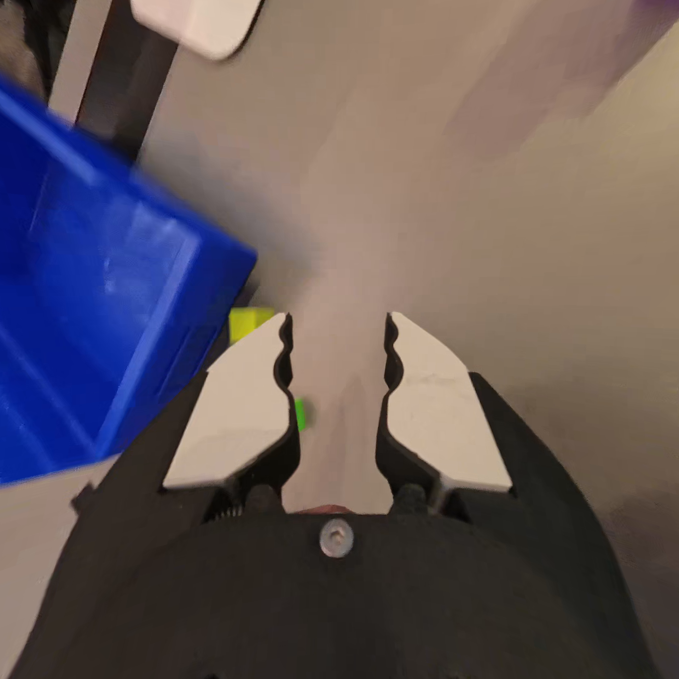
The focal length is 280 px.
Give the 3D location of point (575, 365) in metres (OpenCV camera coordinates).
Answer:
(0.140, 0.016, 0.169)

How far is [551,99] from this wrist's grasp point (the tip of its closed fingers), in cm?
18.2

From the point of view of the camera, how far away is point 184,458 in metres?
0.07

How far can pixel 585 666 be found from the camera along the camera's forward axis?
3.7 centimetres

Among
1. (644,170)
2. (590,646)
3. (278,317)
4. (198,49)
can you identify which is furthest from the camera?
(198,49)

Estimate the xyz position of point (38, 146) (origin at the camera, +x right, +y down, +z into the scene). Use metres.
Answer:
(-0.307, -0.197, 0.291)

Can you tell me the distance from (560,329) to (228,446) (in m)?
0.19

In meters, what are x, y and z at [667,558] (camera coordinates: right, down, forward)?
(0.182, 0.122, 0.158)

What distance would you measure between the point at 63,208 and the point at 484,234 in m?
0.41

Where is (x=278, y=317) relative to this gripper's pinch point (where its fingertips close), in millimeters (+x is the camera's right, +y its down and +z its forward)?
(-26, 1, -22)

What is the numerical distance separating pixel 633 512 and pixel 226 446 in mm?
229

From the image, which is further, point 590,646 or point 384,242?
point 384,242

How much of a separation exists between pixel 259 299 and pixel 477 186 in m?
0.18

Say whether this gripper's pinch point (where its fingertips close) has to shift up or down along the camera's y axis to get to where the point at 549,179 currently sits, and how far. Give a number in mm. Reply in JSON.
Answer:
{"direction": "up", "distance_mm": 85}

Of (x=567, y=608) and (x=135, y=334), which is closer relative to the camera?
(x=567, y=608)

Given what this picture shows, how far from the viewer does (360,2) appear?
8.06 inches

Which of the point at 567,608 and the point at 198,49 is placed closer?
the point at 567,608

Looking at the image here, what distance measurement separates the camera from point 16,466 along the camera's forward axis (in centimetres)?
19.2

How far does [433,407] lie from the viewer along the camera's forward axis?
3.11 inches

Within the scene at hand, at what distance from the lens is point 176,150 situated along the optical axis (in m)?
0.28

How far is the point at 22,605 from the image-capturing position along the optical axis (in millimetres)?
545

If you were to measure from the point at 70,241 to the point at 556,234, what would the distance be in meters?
0.43

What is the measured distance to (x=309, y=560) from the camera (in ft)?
0.15

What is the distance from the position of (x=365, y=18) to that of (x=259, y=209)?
6.02 inches

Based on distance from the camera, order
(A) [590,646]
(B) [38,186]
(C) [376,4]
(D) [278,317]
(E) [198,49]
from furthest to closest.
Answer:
1. (B) [38,186]
2. (E) [198,49]
3. (C) [376,4]
4. (D) [278,317]
5. (A) [590,646]

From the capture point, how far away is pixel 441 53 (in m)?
0.19

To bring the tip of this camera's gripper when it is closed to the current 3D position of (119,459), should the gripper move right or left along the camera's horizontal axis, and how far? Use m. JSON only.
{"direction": "left", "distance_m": 0.051}
